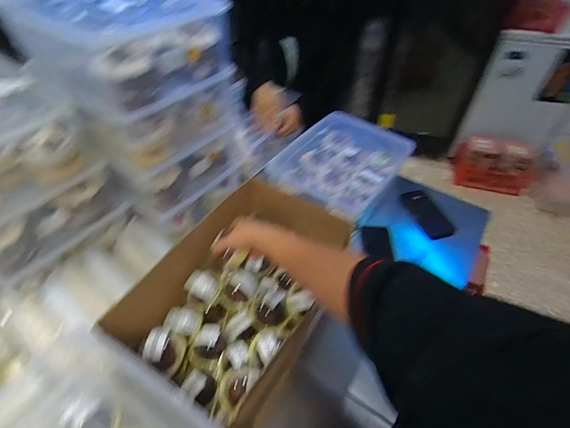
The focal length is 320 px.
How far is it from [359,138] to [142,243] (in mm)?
693

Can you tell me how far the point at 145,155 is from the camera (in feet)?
2.119

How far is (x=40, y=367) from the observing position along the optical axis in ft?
1.773

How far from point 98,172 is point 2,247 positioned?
21.4 centimetres

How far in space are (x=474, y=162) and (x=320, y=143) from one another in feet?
6.171

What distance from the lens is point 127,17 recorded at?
0.594 m

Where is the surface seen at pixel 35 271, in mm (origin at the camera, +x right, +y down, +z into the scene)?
(-505, 115, 653)

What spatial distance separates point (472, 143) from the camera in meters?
2.313

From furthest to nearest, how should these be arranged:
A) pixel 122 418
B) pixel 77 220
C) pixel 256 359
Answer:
pixel 77 220 > pixel 256 359 > pixel 122 418

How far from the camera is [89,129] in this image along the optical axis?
2.064ft

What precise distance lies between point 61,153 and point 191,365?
0.467 m

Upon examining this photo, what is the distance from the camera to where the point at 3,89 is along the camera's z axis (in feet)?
2.023

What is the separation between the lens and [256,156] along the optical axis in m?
1.035

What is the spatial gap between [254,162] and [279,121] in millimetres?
150

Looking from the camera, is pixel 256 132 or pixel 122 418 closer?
pixel 122 418

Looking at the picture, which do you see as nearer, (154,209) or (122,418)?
(122,418)

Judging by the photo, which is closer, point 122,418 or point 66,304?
point 122,418

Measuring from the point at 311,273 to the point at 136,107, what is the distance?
0.425m

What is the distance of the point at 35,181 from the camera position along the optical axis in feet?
1.982

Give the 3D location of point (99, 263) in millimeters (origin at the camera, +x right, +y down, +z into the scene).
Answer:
(-390, 104, 680)

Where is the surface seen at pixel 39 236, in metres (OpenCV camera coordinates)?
(-0.482, 0.044, 0.635)

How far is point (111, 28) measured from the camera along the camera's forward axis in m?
0.579

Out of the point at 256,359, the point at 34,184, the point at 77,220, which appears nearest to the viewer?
the point at 256,359
